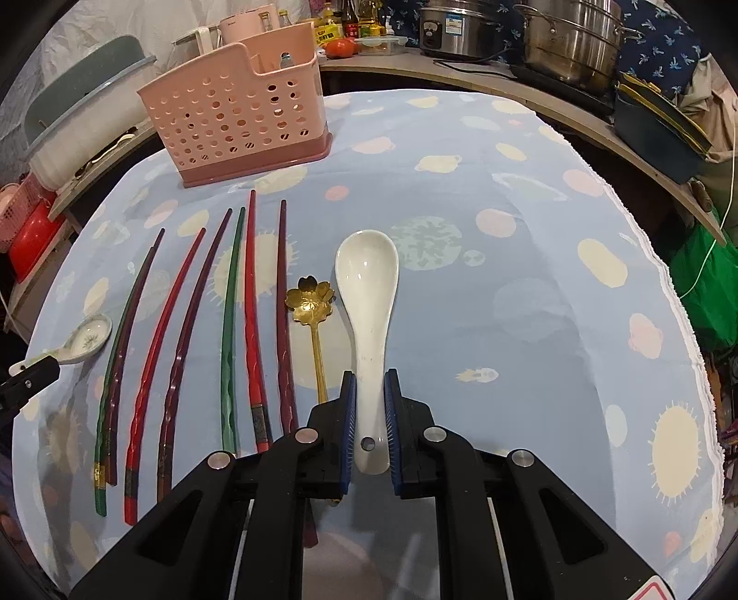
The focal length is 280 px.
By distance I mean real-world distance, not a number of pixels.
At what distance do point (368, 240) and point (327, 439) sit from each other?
126 mm

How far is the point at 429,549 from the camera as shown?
0.090 meters

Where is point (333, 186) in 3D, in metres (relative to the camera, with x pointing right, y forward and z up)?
(-0.032, 0.226, 0.105)

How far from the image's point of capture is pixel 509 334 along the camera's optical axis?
0.140 m

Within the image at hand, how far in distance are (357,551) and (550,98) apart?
76.6cm

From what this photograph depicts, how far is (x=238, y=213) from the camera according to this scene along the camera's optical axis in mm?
223

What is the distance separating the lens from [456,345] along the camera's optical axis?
14.2 centimetres

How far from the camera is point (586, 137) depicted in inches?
14.07

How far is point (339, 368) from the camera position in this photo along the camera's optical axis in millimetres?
144

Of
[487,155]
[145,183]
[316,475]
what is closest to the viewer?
[316,475]

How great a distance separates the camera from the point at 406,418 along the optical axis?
0.087 metres

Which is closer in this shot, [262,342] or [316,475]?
[316,475]

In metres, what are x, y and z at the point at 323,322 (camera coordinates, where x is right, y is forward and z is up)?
(-0.027, 0.159, -0.007)

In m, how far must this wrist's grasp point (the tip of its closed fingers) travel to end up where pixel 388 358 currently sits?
0.020

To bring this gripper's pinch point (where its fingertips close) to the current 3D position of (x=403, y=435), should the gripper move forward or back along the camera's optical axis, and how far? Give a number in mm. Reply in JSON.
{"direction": "back", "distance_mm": 50}

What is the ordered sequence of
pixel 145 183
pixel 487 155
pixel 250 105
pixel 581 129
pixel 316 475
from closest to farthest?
pixel 316 475 → pixel 250 105 → pixel 487 155 → pixel 145 183 → pixel 581 129

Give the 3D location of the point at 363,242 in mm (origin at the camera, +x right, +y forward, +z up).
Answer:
(-5, 173, 42)

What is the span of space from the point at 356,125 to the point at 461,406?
324 mm

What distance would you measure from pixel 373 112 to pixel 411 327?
0.312 meters

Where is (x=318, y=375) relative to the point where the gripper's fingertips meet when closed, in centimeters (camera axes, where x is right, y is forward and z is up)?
(-2.8, 1.3, 0.4)

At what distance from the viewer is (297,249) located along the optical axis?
191 mm

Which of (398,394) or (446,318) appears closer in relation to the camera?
(398,394)

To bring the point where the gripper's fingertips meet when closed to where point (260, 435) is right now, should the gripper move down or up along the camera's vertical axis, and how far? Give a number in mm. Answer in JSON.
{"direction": "down", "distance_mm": 24}

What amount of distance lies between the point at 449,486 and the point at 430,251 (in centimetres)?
14.7

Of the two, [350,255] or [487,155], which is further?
[487,155]

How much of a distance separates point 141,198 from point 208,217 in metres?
0.173

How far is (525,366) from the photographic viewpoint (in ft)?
0.425
